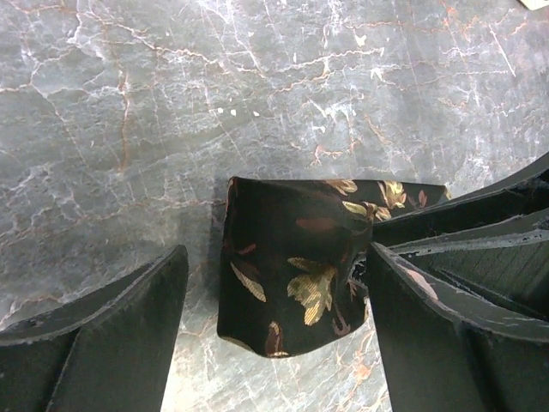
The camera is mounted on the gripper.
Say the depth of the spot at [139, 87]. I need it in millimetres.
159
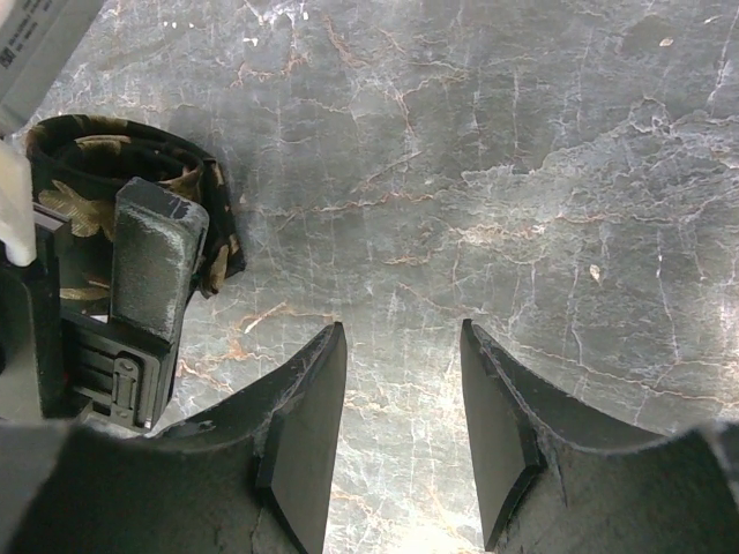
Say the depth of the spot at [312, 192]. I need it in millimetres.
228
